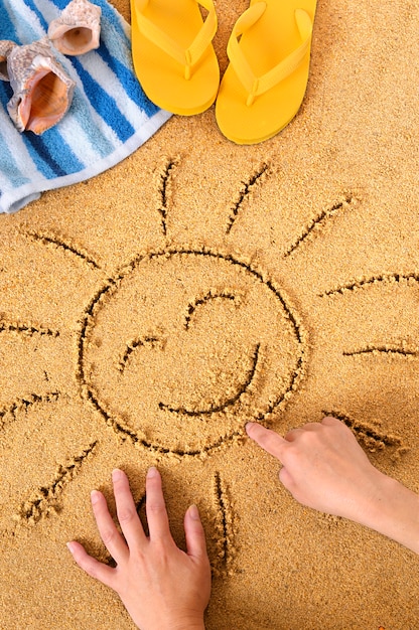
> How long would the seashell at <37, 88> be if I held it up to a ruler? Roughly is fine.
9 cm
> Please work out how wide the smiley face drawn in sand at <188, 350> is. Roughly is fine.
24 cm
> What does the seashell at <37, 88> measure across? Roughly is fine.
7 cm
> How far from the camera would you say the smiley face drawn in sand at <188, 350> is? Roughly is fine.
97 cm
